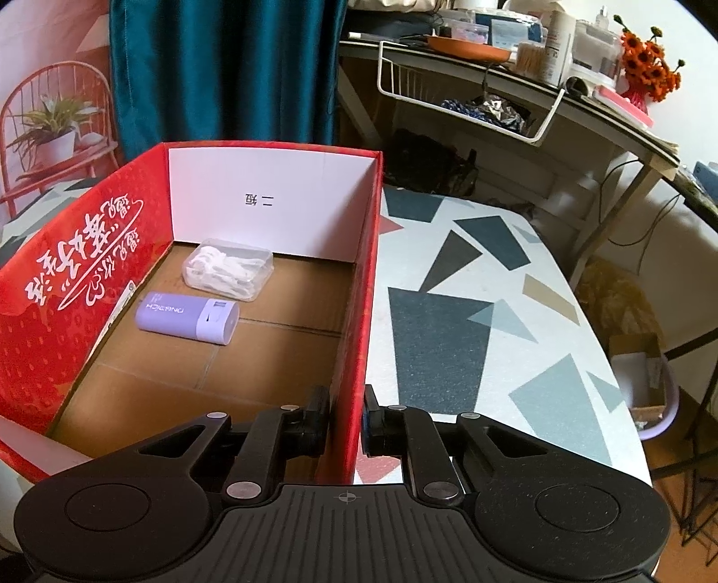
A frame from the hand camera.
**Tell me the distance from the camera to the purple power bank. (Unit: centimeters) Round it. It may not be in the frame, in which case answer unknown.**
25 centimeters

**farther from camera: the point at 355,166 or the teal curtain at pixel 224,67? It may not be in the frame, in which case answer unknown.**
the teal curtain at pixel 224,67

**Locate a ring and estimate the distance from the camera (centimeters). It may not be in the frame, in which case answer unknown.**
unknown

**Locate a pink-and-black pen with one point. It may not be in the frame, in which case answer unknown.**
unknown

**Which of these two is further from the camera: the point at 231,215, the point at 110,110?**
the point at 110,110

